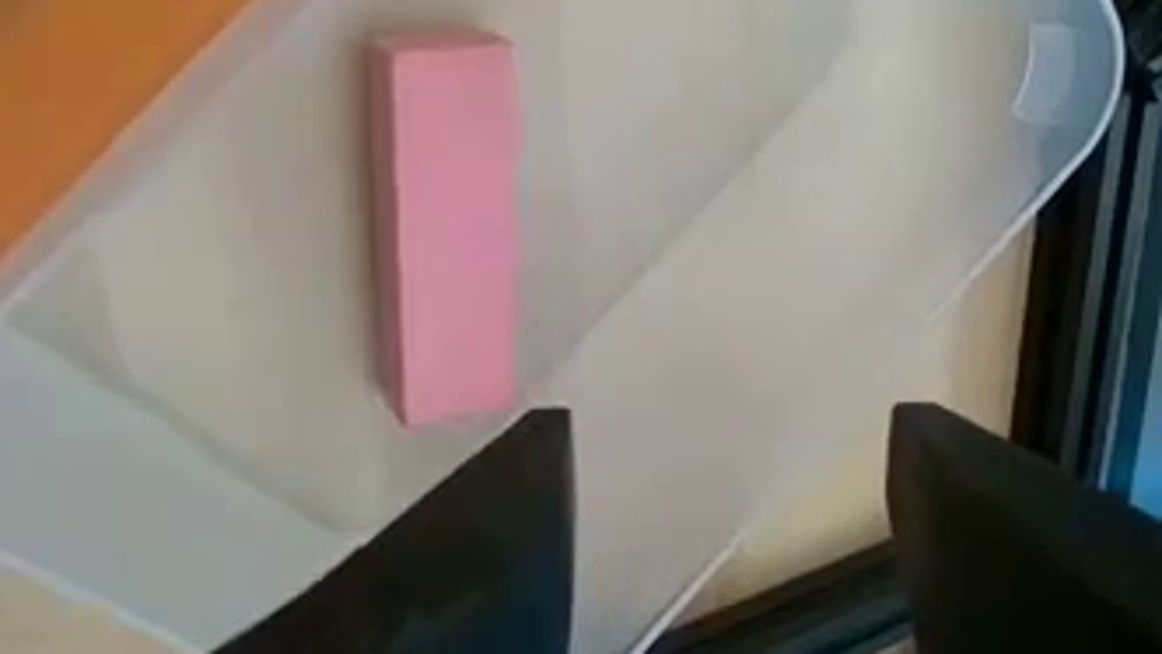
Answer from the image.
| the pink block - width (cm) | 3 |
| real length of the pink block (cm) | 8 |
